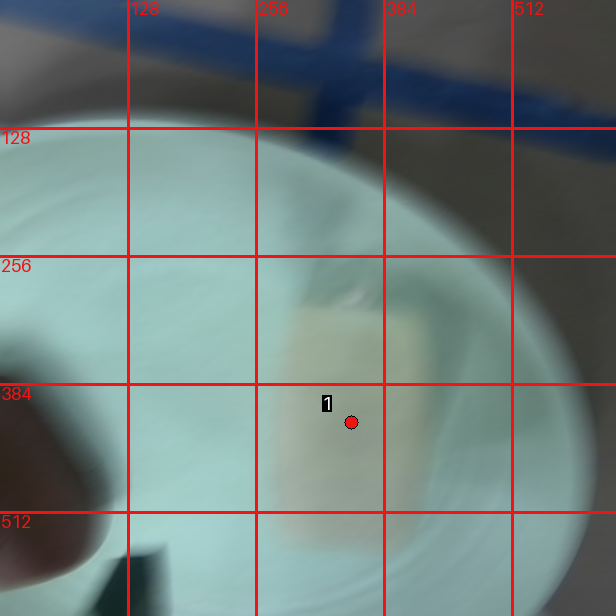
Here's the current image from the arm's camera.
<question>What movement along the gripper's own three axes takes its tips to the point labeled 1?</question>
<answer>Should be 0.8 cm left, 2.7 cm up and 1.4 cm forward.</answer>
